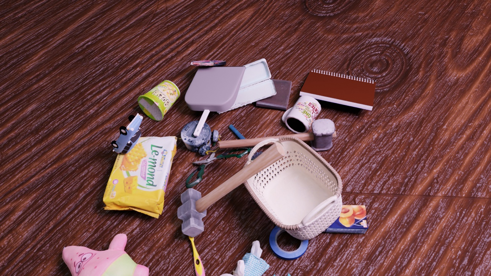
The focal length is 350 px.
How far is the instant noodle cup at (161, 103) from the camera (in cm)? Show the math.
Opposite edges: (142, 111), (179, 89)
Physical size ≈ 13.5 cm
Size in the image = √((179 − 142)² + (111 − 89)²) = 43 px
Distance from the camera = focal length × physical size / size in the image = 350 × 13.5 / 43 = 109.9 cm
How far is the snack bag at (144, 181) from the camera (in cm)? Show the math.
Opposite edges: (172, 135), (153, 217)
Physical size ≈ 23.1 cm
Size in the image = √((172 − 153)² + (217 − 135)²) = 84 px
Distance from the camera = focal length × physical size / size in the image = 350 × 23.1 / 84 = 96.3 cm
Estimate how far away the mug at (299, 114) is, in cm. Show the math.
Opposite edges: (313, 97), (290, 130)
Physical size ≈ 11.8 cm
Size in the image = √((313 − 290)² + (130 − 97)²) = 40 px
Distance from the camera = focal length × physical size / size in the image = 350 × 11.8 / 40 = 103.2 cm
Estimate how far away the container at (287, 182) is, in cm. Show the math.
Opposite edges: (254, 146), (331, 224)
Physical size ≈ 26.3 cm
Size in the image = √((331 − 254)² + (224 − 146)²) = 110 px
Distance from the camera = focal length × physical size / size in the image = 350 × 26.3 / 110 = 83.7 cm
